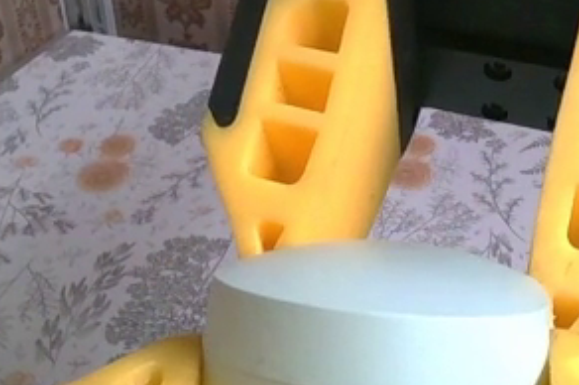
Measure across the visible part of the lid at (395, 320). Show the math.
Real span ≈ 3.5 cm
Edges: (209, 306), (548, 332)
Span in the image = √((548 − 209)² + (332 − 306)²) = 340 px
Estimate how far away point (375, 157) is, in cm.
15.5
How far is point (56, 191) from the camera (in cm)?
58.7
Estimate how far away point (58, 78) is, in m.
0.73
